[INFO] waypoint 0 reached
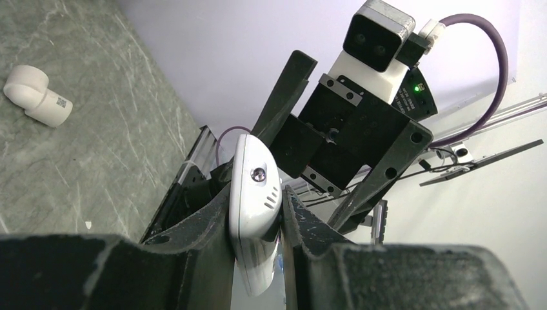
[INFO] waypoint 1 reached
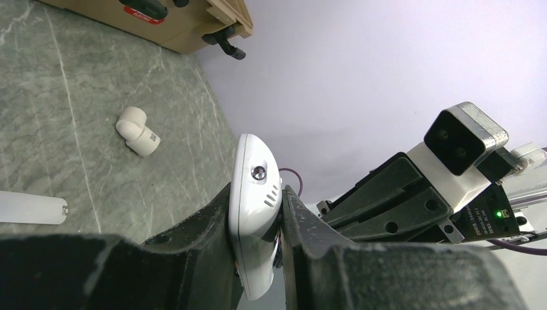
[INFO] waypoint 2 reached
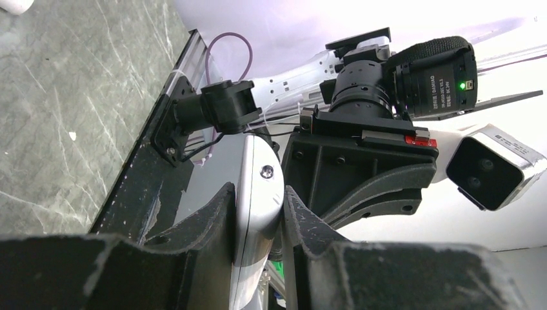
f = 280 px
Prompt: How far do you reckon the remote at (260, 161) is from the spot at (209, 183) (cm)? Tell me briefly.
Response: Just about 48 cm.

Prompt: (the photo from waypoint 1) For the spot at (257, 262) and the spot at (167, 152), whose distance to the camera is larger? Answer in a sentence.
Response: The spot at (167, 152) is the farther one.

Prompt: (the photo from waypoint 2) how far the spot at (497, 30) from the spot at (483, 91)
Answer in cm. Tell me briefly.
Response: Around 16 cm.

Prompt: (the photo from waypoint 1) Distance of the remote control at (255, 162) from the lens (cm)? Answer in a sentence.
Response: It's 11 cm away.

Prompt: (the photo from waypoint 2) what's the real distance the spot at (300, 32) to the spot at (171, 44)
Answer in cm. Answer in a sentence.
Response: I get 31 cm.

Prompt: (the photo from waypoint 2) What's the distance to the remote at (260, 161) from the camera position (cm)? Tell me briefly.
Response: About 11 cm.

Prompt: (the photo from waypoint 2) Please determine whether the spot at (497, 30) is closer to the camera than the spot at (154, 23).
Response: no

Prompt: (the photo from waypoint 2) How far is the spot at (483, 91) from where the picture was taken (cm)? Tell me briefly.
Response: Maybe 77 cm.

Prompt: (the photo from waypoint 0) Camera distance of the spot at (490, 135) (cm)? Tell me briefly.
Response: Roughly 78 cm.

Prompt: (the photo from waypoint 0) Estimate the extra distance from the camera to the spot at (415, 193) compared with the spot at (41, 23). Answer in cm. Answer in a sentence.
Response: The spot at (415, 193) is 61 cm farther back.

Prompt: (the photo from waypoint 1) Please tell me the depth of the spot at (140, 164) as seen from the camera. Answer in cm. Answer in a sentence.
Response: The spot at (140, 164) sits about 41 cm away.

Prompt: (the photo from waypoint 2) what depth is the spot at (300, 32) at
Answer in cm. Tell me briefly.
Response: Approximately 68 cm.

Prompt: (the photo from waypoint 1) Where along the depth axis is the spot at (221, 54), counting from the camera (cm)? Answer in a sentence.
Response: It's roughly 73 cm from the lens.

